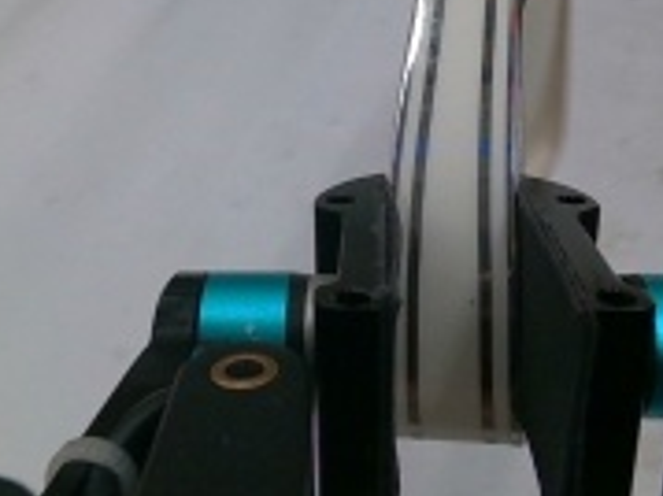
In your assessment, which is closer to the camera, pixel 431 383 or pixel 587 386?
pixel 587 386

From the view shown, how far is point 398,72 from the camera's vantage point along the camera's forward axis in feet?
1.025

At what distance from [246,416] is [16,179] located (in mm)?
281

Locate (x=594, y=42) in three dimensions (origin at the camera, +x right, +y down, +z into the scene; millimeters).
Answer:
(103, -80, 306)

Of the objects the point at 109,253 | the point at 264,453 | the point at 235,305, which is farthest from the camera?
the point at 109,253

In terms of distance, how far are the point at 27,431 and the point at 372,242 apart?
0.225 meters

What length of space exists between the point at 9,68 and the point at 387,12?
160 mm

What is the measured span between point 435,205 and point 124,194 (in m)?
0.233

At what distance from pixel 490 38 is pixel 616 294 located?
4.2 cm

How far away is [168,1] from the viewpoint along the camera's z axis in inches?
13.58

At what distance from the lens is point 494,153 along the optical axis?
0.305 ft

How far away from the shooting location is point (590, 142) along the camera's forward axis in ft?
0.946

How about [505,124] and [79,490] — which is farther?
[505,124]

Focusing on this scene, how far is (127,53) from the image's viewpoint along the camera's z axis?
1.101ft

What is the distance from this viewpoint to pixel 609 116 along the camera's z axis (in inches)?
11.48

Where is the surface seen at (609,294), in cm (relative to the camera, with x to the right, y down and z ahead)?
(2.6, 0.4, 7.3)

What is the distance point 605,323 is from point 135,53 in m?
0.298

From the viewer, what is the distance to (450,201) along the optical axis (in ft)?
0.300

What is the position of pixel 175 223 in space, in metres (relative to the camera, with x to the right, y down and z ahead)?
(-0.056, -0.009, 0.298)

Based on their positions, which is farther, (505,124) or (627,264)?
(627,264)

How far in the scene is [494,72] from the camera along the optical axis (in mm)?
98

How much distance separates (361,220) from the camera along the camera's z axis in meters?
0.088

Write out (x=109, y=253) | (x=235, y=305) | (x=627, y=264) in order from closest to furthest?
(x=235, y=305), (x=627, y=264), (x=109, y=253)
